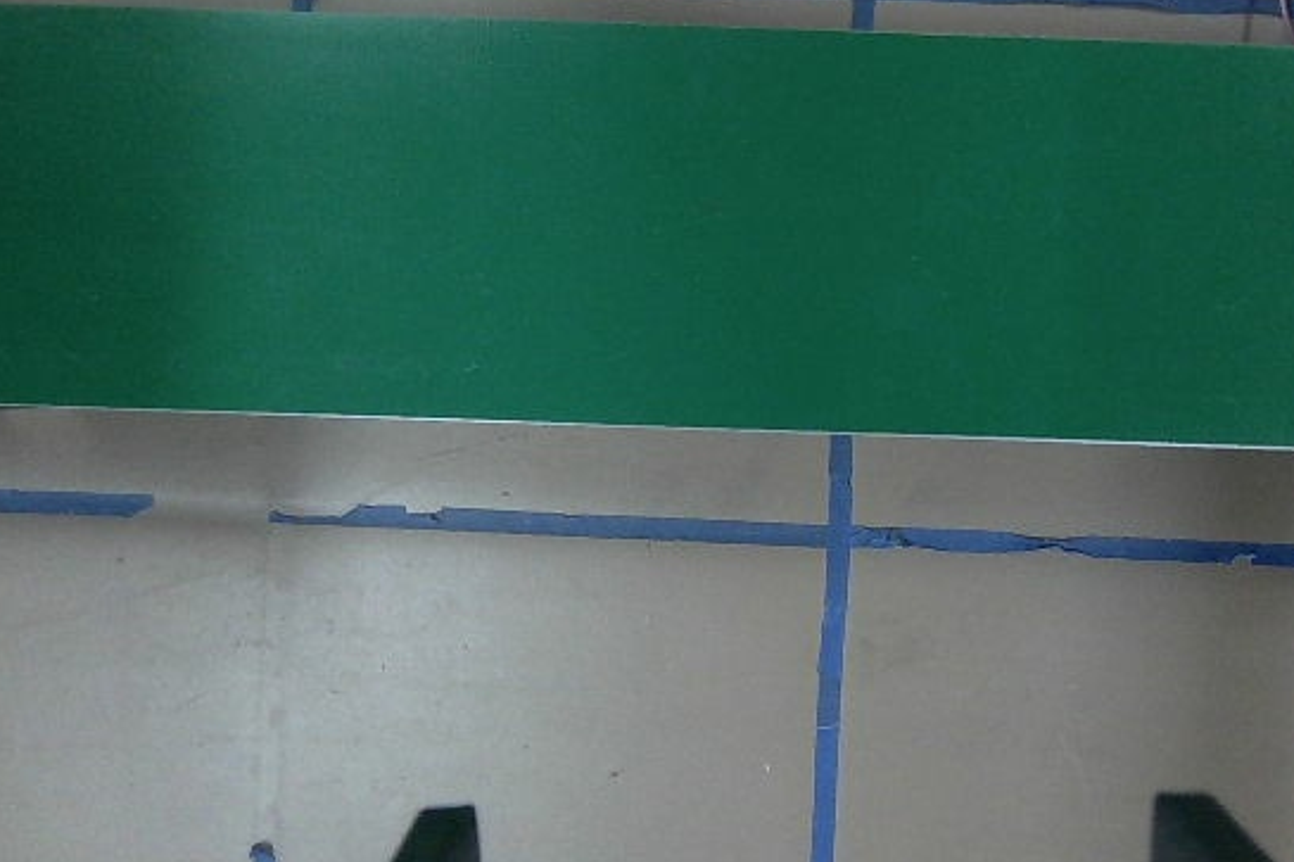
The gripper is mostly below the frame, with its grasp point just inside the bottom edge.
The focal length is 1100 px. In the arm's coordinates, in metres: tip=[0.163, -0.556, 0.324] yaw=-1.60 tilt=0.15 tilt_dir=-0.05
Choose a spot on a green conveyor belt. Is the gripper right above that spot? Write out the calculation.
Green conveyor belt: pixel (271, 212)
Where the gripper would land: (756, 584)
Error right in the image ≈ -0.179 m
Error up in the image ≈ 0.151 m
Image right, in the arm's axes = (cos(yaw), sin(yaw)) = (cos(-1.60), sin(-1.60)) = (-0.029, -1.000)
Image up, in the arm's axes = (-sin(yaw), cos(yaw)) = (1.000, -0.029)
Move = error right × image right + error up × image up = -0.179 × (-0.029, -1.000) + 0.151 × (1.000, -0.029) = (0.156, 0.175) m
Target = tip + move = (0.163, -0.556) + (0.156, 0.175) = (0.319, -0.381) m
Length of the move = √(0.156² + 0.175²) = 0.234 m
Lined up (within 0.02 m)? 0.234 ≥ 0.02, so no
